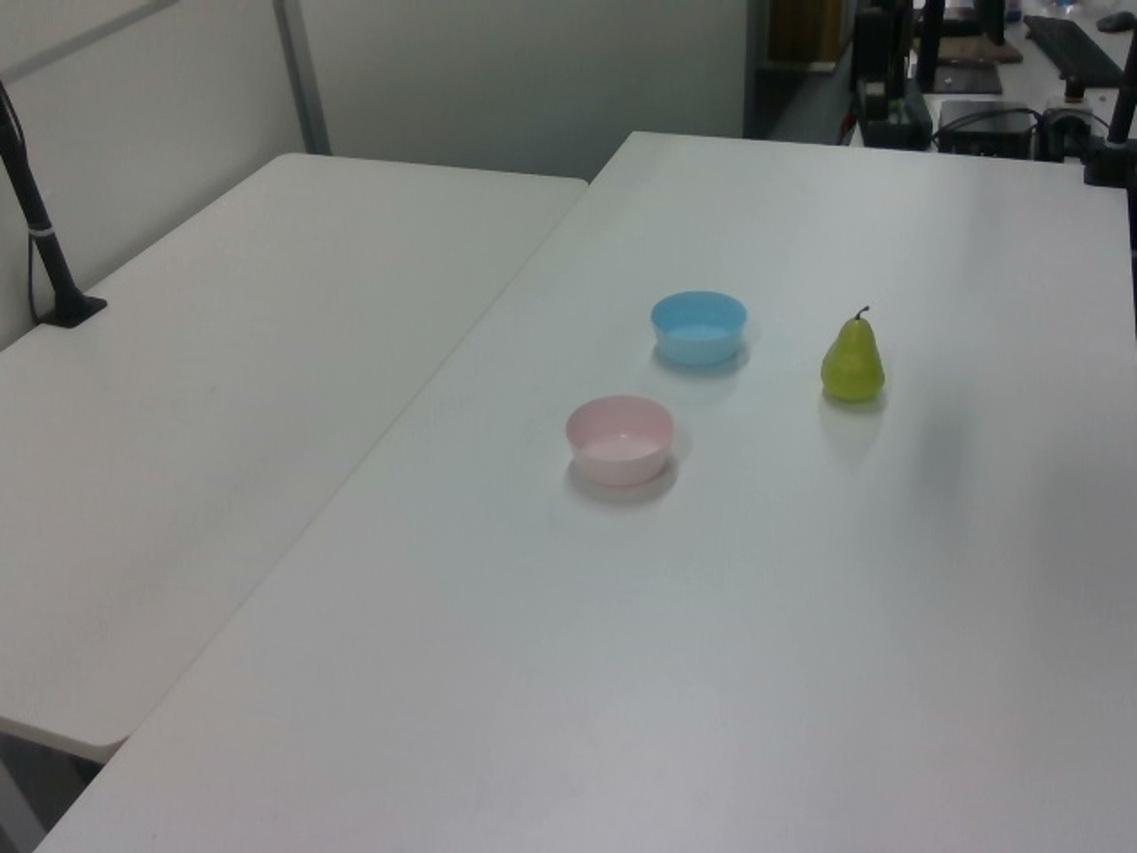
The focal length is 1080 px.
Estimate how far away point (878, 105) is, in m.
1.020
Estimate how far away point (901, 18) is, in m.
1.009
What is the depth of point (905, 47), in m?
1.076
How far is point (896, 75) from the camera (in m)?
1.095
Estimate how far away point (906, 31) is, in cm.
105.0
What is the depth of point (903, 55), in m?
1.084
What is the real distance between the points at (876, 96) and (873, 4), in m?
0.082
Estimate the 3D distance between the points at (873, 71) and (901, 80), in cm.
12.2
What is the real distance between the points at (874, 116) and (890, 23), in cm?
8.3
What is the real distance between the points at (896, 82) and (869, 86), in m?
0.102
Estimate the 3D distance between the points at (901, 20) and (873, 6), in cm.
3.3
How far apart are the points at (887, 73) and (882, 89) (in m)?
0.016
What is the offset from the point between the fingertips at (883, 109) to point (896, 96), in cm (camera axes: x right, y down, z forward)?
2.2, -2.2, 3.1
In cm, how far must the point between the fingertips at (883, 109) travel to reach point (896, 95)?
4.4
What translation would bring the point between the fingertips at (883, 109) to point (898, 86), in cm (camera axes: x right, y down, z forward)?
2.2, -3.1, 2.6
